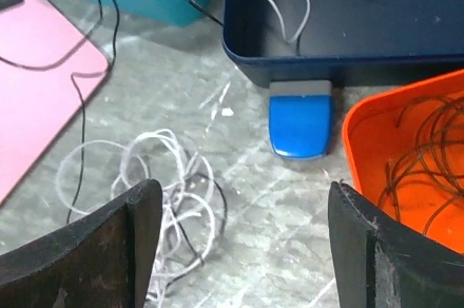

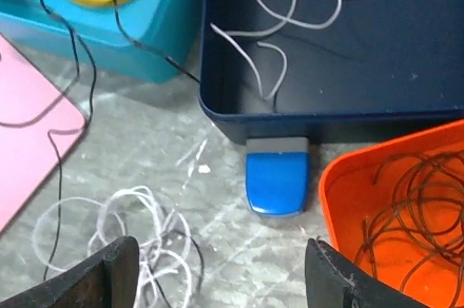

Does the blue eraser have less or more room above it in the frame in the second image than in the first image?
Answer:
more
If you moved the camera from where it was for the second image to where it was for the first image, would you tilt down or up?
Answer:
down
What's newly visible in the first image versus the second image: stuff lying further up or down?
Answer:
down
